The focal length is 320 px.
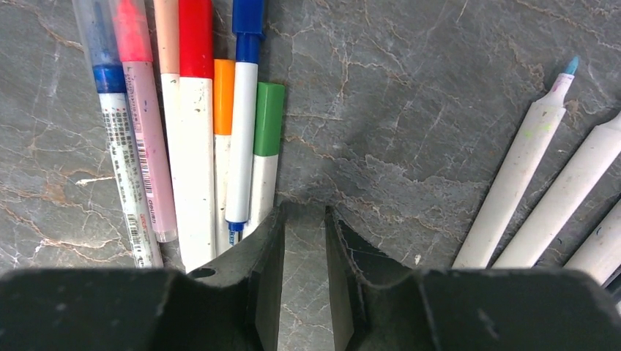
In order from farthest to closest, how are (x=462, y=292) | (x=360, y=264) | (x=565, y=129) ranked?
(x=565, y=129), (x=360, y=264), (x=462, y=292)

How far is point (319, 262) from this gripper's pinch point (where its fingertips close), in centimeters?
3.0

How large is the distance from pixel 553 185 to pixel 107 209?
0.700 feet

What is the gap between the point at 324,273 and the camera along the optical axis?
0.533 feet

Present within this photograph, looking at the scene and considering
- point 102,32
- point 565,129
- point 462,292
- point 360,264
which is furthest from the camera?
point 565,129

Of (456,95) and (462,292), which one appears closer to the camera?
(462,292)

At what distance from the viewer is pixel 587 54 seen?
133mm

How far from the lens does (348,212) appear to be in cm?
15.3

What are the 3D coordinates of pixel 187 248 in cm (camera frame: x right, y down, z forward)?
(-5.5, 3.3, 14.4)

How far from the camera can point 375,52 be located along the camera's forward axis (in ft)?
0.44

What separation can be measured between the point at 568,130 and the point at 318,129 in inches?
4.43

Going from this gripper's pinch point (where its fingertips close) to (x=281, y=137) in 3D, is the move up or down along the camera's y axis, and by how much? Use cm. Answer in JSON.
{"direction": "up", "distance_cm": 3.4}

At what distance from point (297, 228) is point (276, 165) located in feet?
0.11

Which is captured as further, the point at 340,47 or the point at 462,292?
the point at 340,47

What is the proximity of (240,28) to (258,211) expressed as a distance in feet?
0.24

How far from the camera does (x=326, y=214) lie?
0.13m

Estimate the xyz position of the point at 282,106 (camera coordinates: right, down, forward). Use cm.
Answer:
(-1.1, -3.0, 13.4)

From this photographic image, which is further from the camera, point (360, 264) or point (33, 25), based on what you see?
point (33, 25)

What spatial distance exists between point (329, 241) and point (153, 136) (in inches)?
3.39

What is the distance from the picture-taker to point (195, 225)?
0.14 meters

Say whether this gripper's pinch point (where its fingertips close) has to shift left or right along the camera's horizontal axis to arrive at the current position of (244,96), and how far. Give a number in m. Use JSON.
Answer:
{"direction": "left", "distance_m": 0.024}

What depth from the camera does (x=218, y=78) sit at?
4.95 inches

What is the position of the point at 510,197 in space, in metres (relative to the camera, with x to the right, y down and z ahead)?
(0.090, 0.009, 0.140)

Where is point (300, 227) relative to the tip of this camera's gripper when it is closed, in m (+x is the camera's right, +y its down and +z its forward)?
(-0.003, 0.008, 0.006)

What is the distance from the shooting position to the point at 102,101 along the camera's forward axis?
0.13 meters

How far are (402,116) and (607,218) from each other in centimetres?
11.0

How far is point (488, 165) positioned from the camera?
0.15 metres
